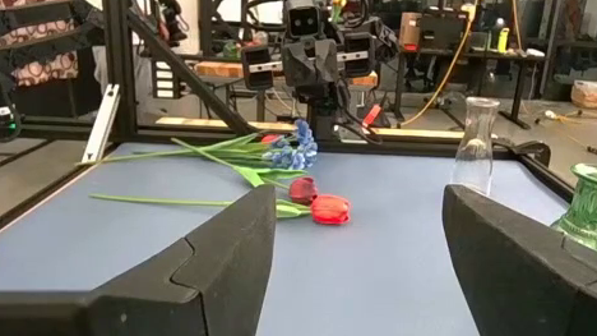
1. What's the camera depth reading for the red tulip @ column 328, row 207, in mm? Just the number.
497
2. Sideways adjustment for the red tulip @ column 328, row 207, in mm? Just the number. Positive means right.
-14
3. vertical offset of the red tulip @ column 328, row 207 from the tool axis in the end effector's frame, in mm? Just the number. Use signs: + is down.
+201
